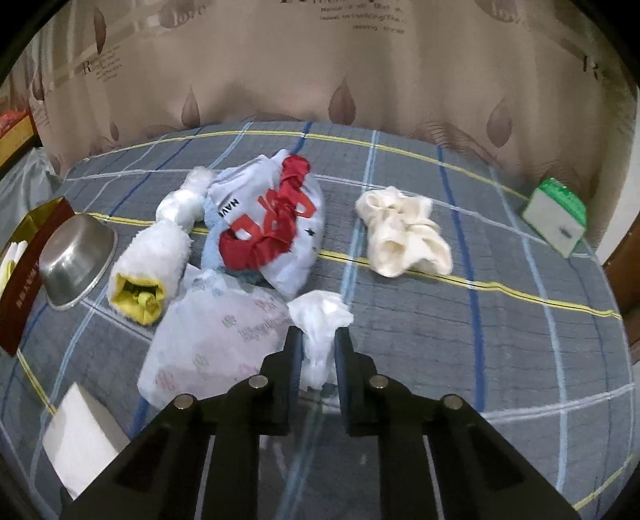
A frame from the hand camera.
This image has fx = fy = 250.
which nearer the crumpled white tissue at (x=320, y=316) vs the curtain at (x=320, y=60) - the crumpled white tissue
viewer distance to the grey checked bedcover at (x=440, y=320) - 15.9 cm
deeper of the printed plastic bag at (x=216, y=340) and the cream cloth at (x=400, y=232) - the cream cloth
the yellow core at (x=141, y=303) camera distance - 13.3 cm
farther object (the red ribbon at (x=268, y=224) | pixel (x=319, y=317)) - the red ribbon at (x=268, y=224)
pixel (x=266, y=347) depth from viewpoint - 13.6 cm
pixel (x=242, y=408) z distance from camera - 6.5 cm
